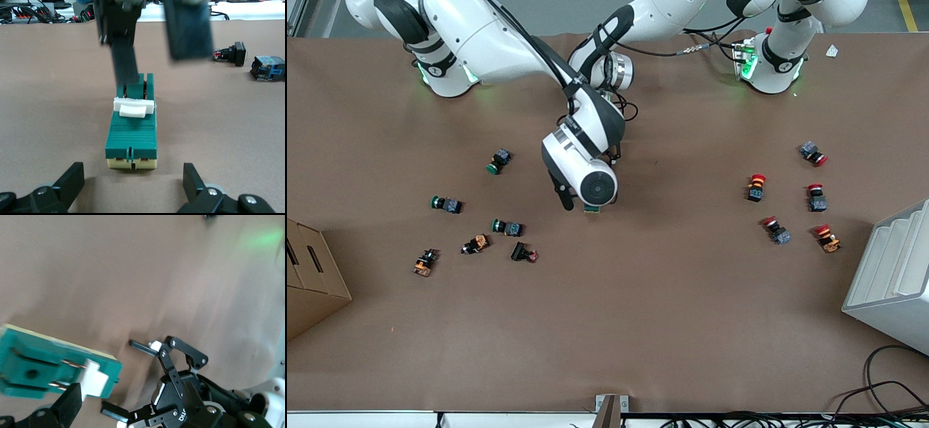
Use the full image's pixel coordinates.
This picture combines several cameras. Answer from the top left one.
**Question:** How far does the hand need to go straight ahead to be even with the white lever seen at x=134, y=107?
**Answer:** 0.6 centimetres.

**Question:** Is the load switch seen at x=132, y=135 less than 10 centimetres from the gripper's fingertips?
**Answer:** yes

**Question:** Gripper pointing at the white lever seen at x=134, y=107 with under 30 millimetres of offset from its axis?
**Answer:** no

